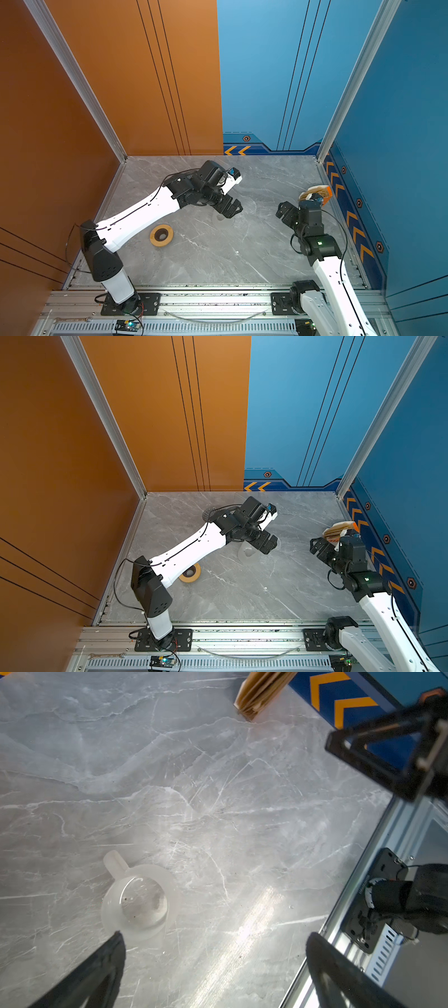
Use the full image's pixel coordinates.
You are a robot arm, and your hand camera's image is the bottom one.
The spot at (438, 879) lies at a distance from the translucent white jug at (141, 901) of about 43.7 centimetres.
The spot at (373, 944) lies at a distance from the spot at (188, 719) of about 54.0 centimetres.
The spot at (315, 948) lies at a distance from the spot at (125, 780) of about 34.9 centimetres.
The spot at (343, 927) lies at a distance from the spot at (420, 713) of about 34.6 centimetres.
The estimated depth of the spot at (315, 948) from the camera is 9.0 centimetres.
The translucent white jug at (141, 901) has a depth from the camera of 29.6 centimetres.
